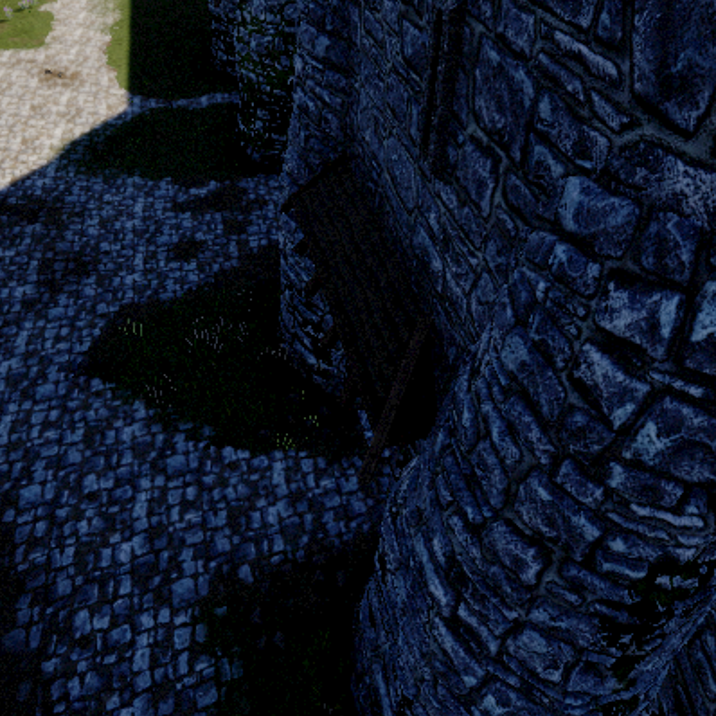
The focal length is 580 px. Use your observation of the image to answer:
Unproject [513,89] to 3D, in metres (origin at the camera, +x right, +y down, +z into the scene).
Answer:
(1.31, -2.27, 4.51)

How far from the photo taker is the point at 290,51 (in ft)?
62.3

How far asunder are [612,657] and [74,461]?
11.4 meters

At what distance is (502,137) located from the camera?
485 centimetres

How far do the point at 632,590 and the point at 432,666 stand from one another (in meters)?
3.08

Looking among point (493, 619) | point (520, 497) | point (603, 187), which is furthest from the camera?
point (493, 619)

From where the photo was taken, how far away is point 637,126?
128 inches

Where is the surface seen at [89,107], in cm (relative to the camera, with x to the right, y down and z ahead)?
(-1108, -1054, 2390)

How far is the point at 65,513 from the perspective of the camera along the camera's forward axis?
1246cm

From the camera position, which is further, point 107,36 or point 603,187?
point 107,36

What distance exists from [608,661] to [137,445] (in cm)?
1083

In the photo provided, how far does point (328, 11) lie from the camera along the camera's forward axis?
8.96 m

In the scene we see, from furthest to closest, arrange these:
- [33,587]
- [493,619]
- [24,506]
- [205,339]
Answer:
[205,339]
[24,506]
[33,587]
[493,619]

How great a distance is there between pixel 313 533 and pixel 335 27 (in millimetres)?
9531

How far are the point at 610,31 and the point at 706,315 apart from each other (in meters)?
1.86

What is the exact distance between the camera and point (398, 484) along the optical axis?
26.7ft

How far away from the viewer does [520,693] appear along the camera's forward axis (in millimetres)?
6173

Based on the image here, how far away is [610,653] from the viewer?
533 cm

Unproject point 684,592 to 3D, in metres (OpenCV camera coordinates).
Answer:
(2.76, 1.94, 4.86)

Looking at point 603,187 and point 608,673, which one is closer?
point 603,187

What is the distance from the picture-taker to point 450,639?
654 cm

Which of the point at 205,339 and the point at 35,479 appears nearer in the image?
the point at 35,479

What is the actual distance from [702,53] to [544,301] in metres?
1.92
